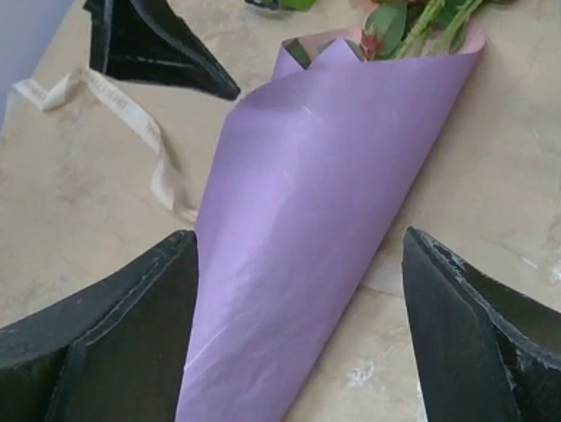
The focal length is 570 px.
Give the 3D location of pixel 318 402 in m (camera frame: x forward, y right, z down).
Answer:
(0.426, 0.028, 0.140)

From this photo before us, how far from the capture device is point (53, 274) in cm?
62.1

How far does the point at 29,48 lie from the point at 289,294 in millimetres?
631

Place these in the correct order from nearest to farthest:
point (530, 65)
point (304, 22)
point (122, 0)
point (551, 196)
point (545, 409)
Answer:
point (545, 409)
point (122, 0)
point (551, 196)
point (530, 65)
point (304, 22)

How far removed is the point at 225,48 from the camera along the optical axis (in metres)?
0.619

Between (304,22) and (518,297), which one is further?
(304,22)

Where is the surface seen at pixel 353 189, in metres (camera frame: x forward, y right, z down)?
(0.401, 0.052, -0.016)

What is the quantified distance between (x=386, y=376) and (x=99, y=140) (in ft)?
1.426

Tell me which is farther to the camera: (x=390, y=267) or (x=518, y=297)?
(x=390, y=267)

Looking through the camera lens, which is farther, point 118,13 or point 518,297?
point 118,13

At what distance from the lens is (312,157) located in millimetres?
394

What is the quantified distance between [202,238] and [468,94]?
0.795ft

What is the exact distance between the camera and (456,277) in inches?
4.15

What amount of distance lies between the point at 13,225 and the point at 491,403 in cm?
70.2

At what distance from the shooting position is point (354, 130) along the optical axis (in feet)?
1.301

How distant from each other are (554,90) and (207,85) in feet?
0.874

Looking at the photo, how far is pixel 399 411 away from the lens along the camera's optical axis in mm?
395

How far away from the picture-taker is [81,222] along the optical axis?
2.064 feet

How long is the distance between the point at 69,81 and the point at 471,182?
0.531 metres

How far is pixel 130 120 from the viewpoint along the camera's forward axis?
65.2 centimetres

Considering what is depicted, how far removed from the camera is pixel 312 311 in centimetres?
40.8

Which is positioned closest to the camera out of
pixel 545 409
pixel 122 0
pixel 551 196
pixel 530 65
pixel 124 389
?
pixel 545 409

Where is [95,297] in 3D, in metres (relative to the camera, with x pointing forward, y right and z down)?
(0.098, -0.031, 0.014)
